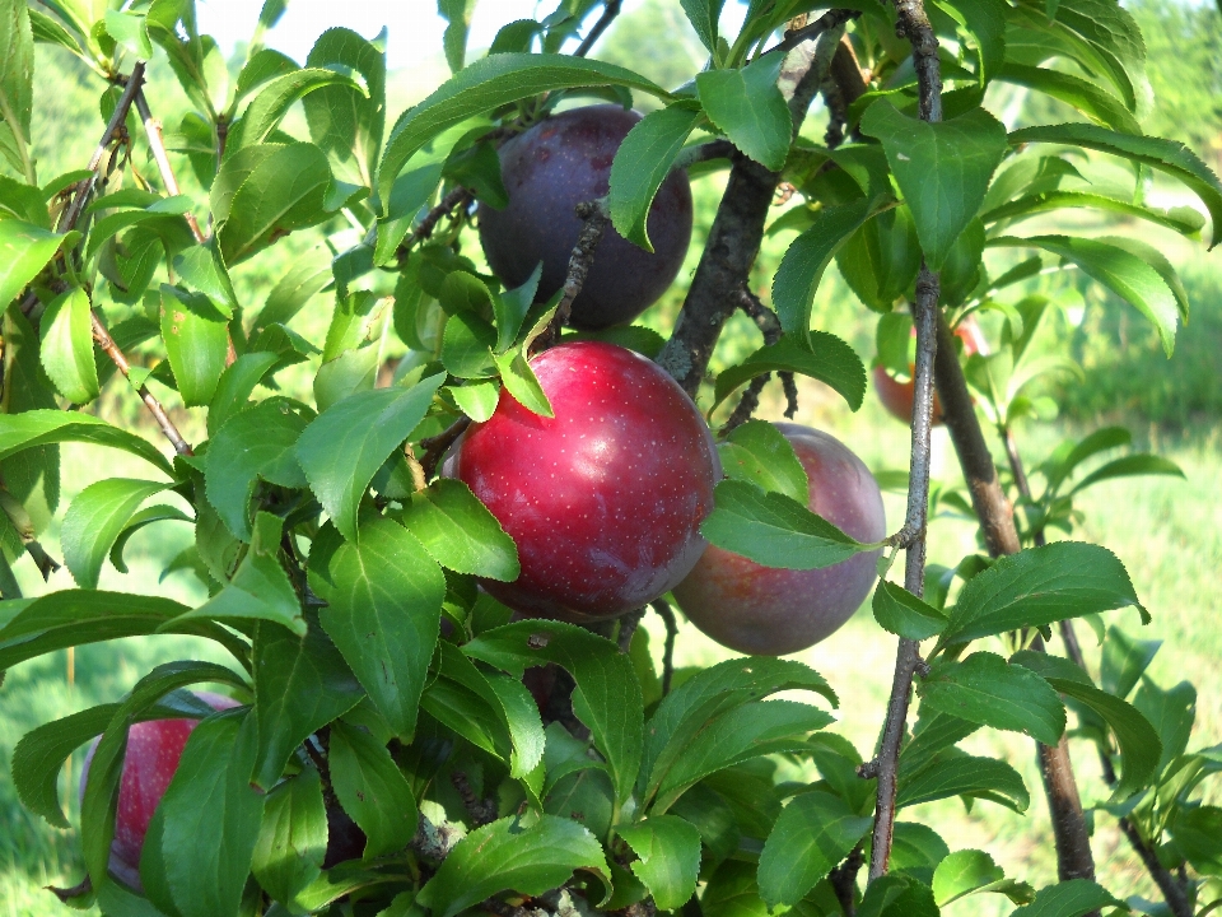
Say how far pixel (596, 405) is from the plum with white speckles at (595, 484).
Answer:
around 1.5 centimetres
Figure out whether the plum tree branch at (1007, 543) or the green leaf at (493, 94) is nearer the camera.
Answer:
the green leaf
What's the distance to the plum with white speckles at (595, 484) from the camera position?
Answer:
around 31.9 centimetres
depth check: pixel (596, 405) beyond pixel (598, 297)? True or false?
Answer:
false
